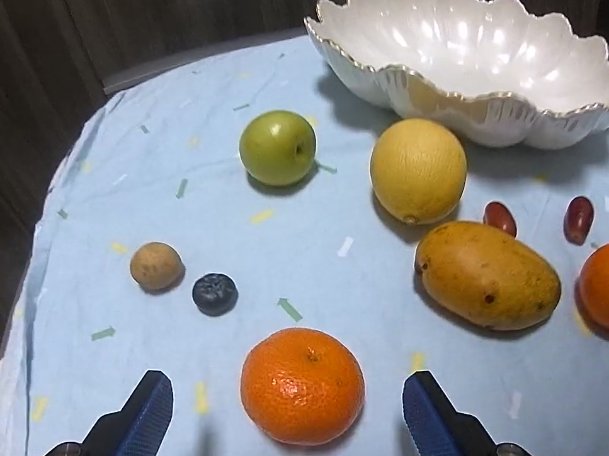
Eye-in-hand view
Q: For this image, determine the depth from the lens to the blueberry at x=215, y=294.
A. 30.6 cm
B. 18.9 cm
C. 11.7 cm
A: B.
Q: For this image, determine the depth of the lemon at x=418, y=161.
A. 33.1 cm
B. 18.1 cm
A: B.
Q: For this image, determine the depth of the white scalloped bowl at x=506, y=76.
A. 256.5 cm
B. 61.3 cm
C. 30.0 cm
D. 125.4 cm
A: C.
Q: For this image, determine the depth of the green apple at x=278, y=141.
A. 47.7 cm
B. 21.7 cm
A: B.
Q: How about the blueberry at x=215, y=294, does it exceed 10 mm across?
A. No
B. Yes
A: B.
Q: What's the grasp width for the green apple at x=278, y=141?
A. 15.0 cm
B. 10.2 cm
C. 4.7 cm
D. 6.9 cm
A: C.
